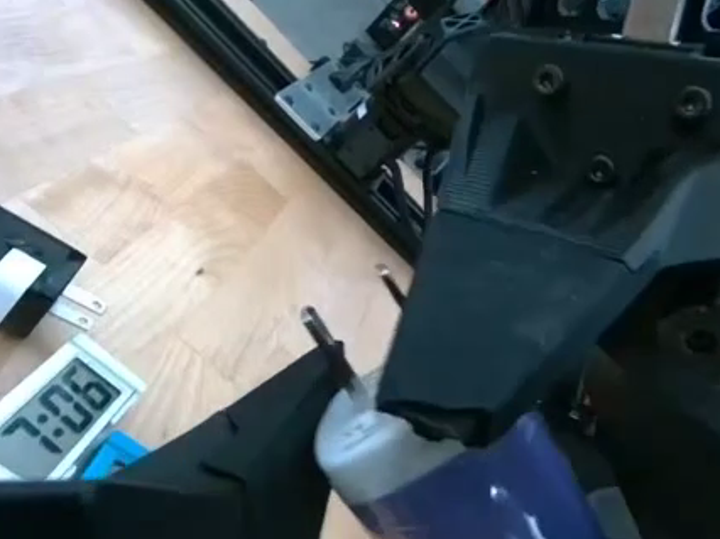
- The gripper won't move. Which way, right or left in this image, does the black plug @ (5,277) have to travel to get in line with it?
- Right
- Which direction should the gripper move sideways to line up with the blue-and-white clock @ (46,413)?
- Left
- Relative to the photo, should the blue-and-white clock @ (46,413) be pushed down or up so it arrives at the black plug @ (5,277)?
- Up
